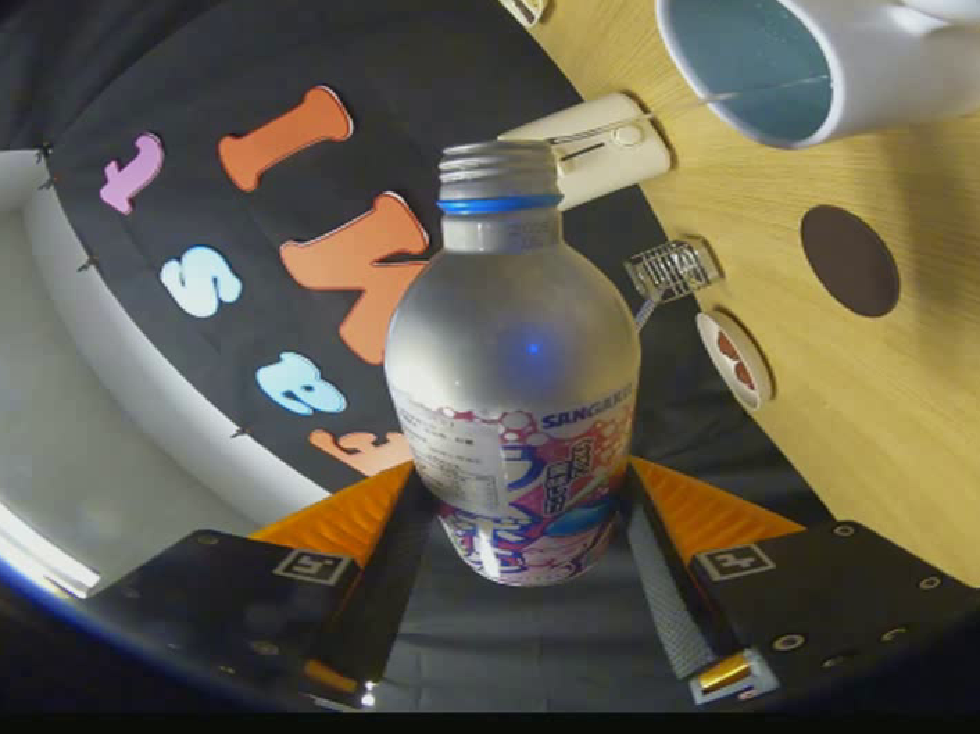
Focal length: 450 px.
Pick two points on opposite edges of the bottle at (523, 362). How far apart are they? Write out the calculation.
Physical size ≈ 6.1 cm
Endpoints: (387, 346), (638, 376)
Size in the image = sqrt((638 - 387)^2 + (376 - 346)^2) = 253 px
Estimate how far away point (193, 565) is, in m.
0.063
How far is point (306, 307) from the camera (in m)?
0.916
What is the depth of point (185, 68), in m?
0.597
